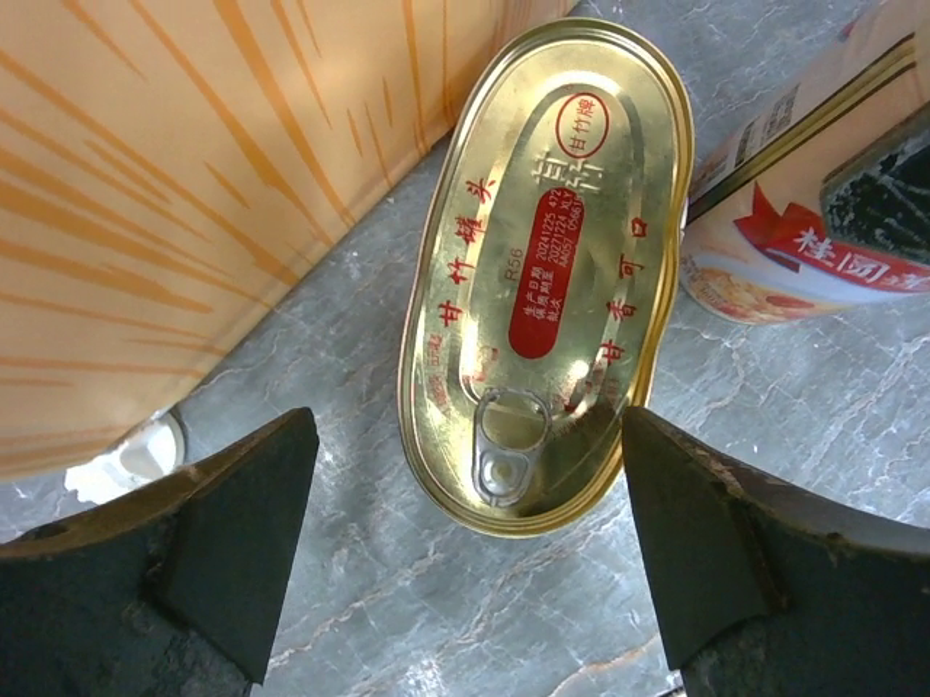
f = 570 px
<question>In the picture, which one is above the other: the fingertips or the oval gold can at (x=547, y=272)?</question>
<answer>the oval gold can at (x=547, y=272)</answer>
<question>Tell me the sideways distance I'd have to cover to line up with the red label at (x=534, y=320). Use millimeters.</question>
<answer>20 mm right</answer>
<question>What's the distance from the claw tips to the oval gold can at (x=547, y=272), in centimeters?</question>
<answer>4.9 cm</answer>
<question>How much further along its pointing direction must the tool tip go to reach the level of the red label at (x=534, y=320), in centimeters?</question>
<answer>2.8 cm</answer>
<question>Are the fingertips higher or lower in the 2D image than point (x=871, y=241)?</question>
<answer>lower</answer>
